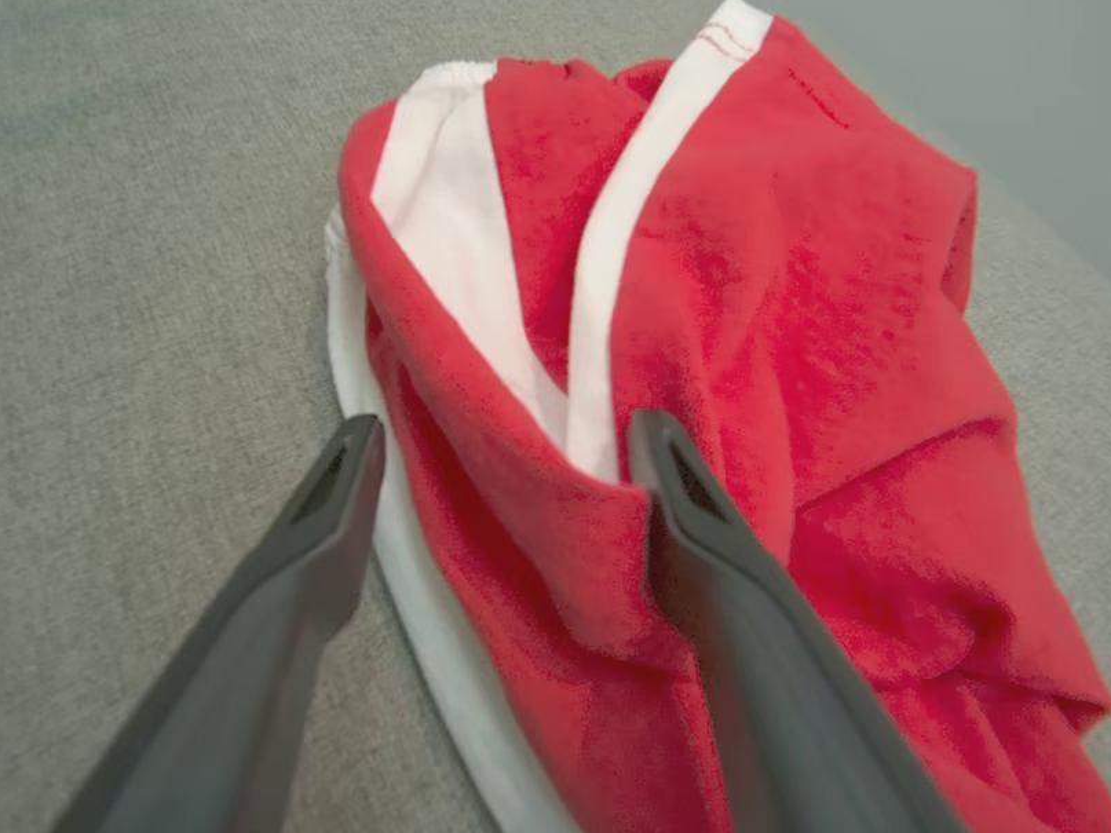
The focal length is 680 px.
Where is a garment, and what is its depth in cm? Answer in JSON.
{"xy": [654, 238], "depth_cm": 12.6}
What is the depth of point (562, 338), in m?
0.137
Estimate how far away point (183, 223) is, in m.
0.176
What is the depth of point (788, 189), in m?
0.129
